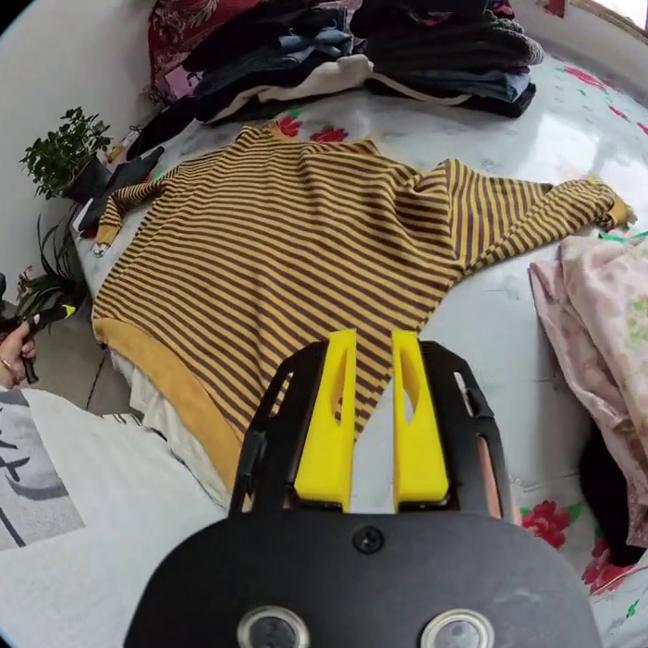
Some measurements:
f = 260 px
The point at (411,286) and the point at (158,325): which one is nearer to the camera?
point at (411,286)
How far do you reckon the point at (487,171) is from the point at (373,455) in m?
0.424
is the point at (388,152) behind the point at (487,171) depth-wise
Yep
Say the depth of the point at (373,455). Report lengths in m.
0.231
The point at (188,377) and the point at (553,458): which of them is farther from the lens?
point at (188,377)
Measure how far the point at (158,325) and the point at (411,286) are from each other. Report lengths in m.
0.376
